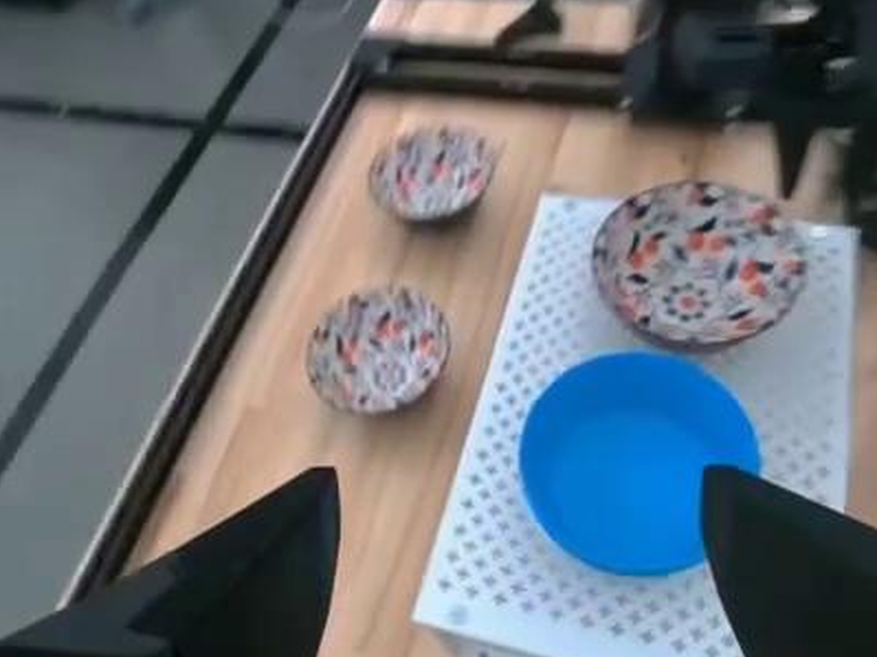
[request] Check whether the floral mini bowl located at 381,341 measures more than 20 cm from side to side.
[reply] No.
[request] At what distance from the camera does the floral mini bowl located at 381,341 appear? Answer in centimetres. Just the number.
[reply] 63.5
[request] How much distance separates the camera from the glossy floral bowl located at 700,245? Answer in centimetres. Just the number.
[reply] 47.0
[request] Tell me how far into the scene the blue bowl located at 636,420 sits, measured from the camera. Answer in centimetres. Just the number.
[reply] 41.0
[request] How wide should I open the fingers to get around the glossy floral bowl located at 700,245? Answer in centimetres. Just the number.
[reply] 13.0
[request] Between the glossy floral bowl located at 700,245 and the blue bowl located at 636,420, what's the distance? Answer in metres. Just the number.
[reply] 0.140
